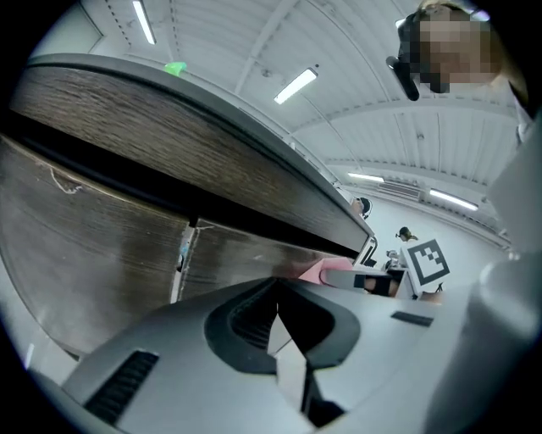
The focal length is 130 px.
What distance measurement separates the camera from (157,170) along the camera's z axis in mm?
68

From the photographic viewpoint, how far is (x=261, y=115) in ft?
9.826

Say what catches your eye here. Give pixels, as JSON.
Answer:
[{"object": "dark wood-grain cabinet doors", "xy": [93, 245]}]

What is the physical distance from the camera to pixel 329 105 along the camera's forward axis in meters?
1.907

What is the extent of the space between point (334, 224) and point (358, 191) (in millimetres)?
4940

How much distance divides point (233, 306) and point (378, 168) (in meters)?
3.906

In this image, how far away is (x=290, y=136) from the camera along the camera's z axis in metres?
3.524

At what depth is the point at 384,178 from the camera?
2.868 meters

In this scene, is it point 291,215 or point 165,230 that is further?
point 291,215

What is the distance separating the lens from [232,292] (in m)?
0.074

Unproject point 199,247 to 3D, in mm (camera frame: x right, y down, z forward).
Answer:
(-67, 29, 105)

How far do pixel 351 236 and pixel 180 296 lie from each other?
289 millimetres

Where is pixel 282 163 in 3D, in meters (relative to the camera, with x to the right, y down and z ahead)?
(0.009, -0.048, 0.110)

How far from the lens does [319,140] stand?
3.227 metres

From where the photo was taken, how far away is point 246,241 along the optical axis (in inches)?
4.99

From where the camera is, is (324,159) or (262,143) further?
(324,159)

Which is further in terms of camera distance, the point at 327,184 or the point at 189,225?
the point at 327,184

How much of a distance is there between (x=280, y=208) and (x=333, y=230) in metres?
0.110
